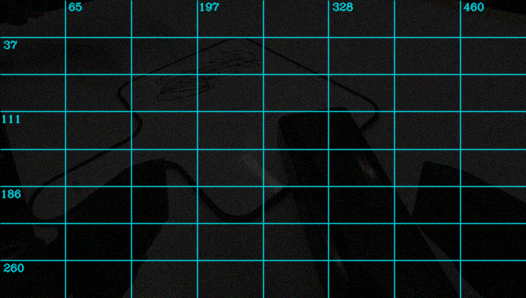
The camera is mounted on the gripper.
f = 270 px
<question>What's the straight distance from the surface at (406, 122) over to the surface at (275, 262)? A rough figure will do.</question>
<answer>The vector from the surface at (406, 122) to the surface at (275, 262) has a length of 15cm.</answer>
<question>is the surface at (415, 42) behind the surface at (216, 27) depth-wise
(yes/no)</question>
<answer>no</answer>
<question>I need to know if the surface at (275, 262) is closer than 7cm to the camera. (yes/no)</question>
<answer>no</answer>
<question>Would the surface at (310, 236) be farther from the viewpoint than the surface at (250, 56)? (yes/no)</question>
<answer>no</answer>
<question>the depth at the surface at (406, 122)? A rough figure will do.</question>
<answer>In this image, the depth of the surface at (406, 122) is roughly 22cm.</answer>
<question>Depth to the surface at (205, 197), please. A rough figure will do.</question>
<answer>Along the camera's viewing axis, the surface at (205, 197) is 18cm out.</answer>
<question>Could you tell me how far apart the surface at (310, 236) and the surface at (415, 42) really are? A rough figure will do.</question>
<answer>In the real scene, the surface at (310, 236) and the surface at (415, 42) are separated by 27cm, point to point.</answer>
